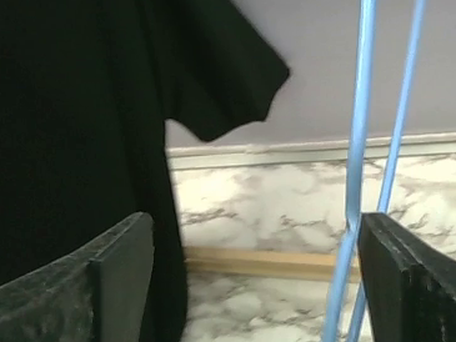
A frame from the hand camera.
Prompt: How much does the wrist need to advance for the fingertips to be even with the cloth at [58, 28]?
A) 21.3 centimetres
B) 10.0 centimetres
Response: A

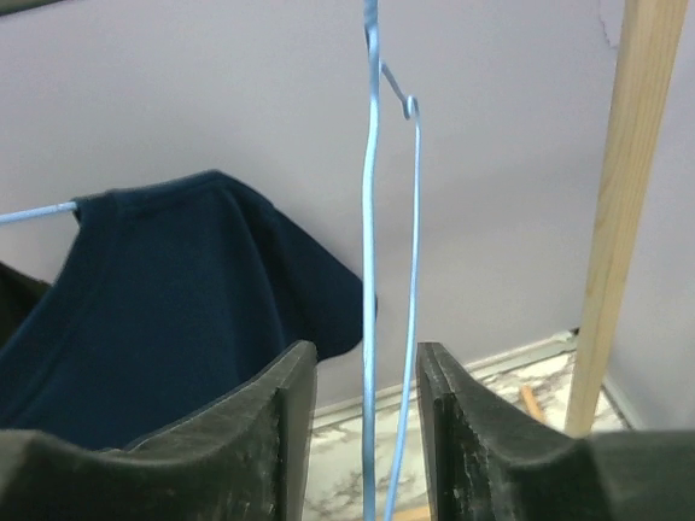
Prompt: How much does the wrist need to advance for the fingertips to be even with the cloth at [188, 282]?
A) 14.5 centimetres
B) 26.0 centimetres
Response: A

